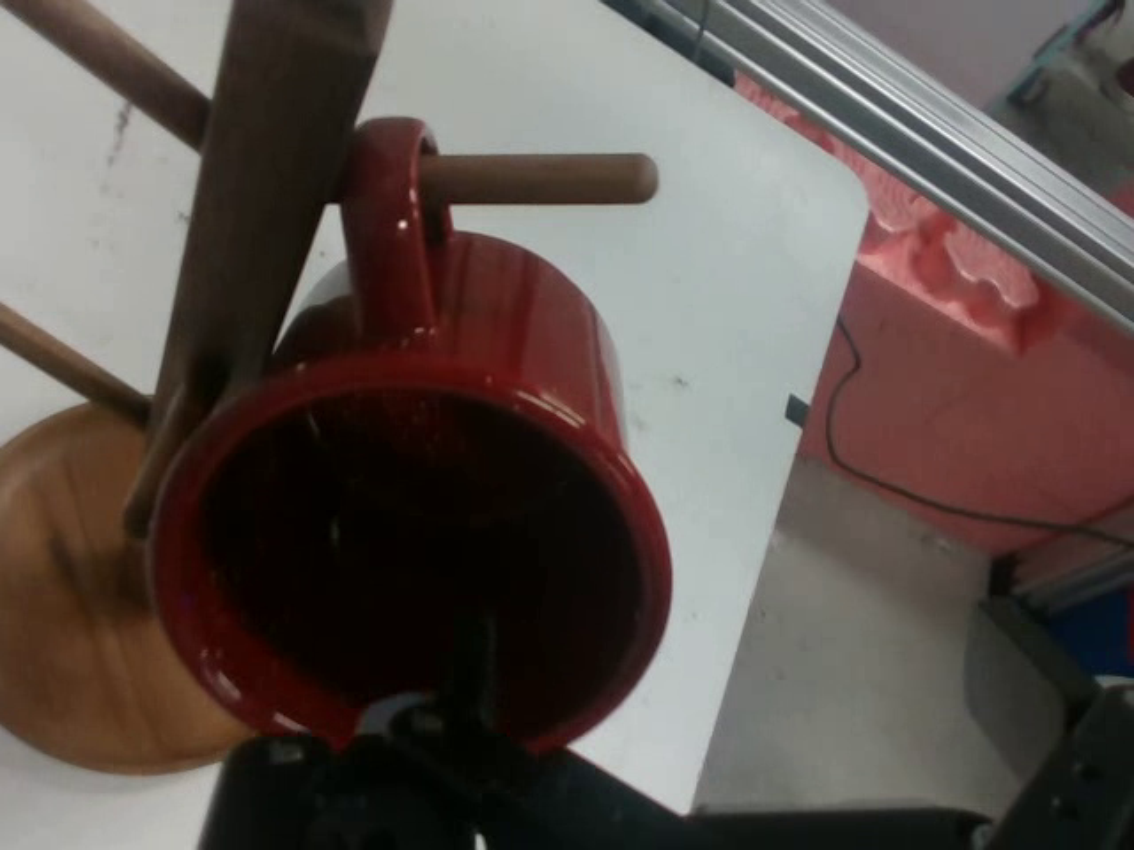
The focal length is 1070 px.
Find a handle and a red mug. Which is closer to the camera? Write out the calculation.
Handle: at (387, 231), depth ~ 19.4 cm
Red mug: at (422, 470), depth ~ 29.3 cm
Compare the depths: 19.4 < 29.3
Closer: handle
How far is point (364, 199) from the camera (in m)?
0.194
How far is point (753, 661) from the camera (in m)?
1.174
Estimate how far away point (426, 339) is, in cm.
19.5
